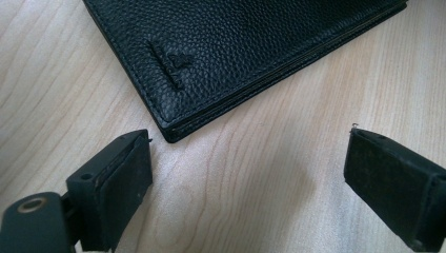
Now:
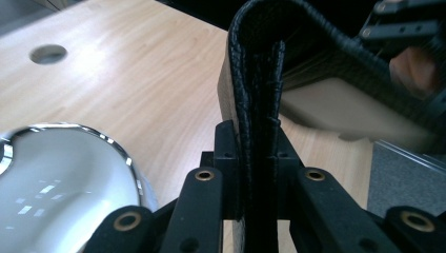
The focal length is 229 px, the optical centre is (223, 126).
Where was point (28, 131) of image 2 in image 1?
out of view
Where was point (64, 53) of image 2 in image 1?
out of view
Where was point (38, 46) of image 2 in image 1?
out of view
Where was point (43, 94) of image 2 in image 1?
out of view
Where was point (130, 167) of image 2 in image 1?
out of view
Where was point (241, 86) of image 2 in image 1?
moved
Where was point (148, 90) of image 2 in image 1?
out of view
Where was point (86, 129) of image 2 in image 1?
out of view
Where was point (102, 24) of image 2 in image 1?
out of view
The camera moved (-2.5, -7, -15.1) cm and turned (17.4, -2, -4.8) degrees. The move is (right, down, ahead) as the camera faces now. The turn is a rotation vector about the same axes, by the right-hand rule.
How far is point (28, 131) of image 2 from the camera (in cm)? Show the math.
Same point in image 1: out of view, so can't triangulate
Estimated depth ≈ 16.3 cm
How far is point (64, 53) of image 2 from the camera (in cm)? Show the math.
Same point in image 1: out of view, so can't triangulate
Estimated depth ≈ 36.5 cm
